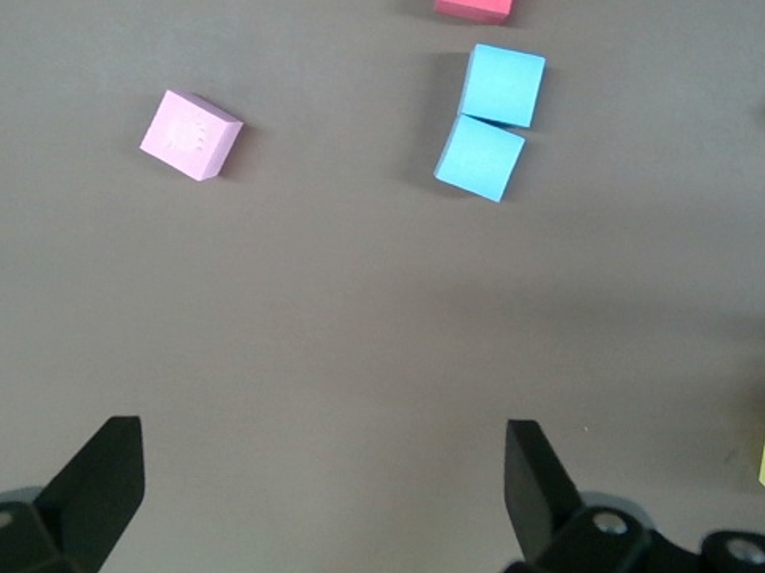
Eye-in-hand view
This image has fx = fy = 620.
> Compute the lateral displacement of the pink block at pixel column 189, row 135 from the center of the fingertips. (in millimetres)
left: 145
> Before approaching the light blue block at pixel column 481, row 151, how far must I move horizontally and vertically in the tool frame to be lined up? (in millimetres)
right: 114 / up: 91
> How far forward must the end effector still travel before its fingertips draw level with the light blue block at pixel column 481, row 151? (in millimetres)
385
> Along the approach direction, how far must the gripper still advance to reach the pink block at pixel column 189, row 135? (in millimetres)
399
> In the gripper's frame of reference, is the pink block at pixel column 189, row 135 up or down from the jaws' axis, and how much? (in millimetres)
up: 106
